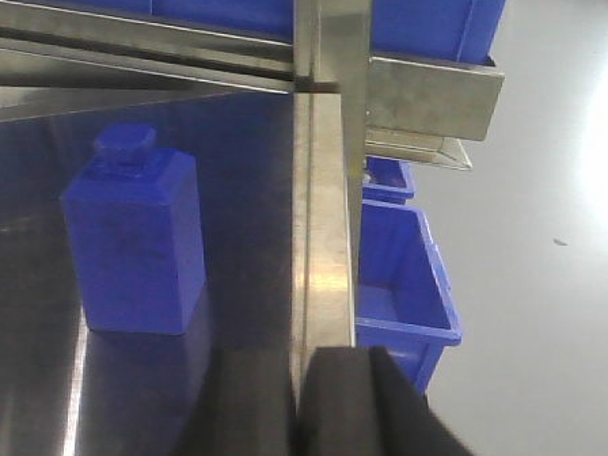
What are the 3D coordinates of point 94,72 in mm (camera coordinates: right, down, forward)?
(-181, -134, 575)

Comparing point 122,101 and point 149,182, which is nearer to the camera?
point 149,182

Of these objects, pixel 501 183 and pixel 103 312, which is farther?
pixel 501 183

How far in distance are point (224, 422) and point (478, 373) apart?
1239 millimetres

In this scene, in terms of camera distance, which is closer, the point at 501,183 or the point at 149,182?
the point at 149,182

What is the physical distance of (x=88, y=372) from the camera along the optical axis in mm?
274

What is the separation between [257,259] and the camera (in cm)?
35.1

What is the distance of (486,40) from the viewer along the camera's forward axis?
646 millimetres

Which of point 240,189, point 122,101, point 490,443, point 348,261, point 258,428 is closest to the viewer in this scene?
point 258,428

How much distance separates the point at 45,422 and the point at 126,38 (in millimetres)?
429

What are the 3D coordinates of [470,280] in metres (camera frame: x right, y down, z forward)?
(0.371, 0.117, 1.504)

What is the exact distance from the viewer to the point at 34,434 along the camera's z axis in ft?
0.836

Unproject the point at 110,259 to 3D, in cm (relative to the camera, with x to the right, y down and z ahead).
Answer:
(-8.2, 1.4, 28.4)

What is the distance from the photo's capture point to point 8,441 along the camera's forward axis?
0.252m

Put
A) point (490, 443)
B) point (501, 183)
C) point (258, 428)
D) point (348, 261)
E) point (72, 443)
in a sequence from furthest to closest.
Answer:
point (501, 183)
point (490, 443)
point (348, 261)
point (72, 443)
point (258, 428)

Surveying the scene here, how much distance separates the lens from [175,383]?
0.279 meters

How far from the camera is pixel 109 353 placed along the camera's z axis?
283 mm

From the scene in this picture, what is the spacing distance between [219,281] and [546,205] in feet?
5.243

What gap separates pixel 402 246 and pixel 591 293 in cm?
45.2

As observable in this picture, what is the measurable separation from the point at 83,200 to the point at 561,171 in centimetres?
186.9

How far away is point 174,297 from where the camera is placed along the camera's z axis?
291mm

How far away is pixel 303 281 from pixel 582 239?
1.470 m

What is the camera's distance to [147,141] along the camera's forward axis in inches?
11.00
